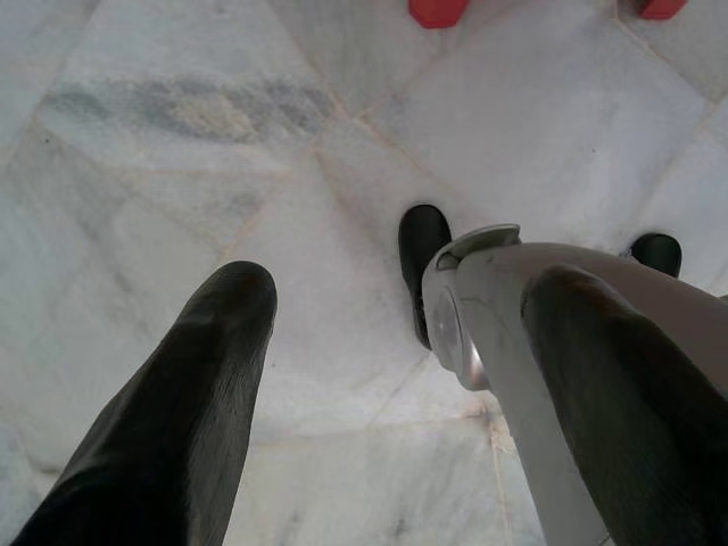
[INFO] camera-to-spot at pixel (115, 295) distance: 657mm
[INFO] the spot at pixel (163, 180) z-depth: 629mm
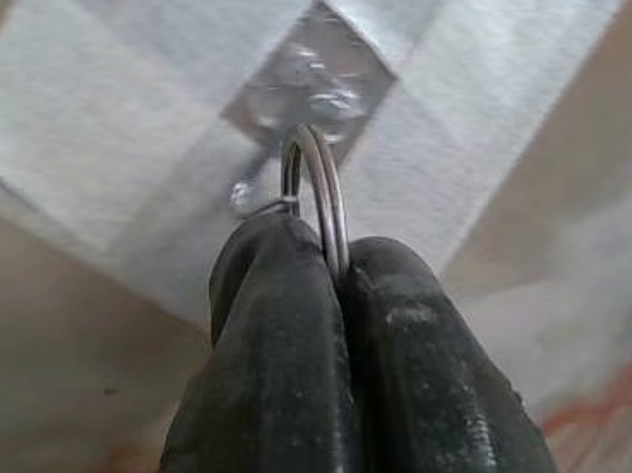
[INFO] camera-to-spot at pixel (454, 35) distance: 129mm
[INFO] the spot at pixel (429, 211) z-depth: 144mm
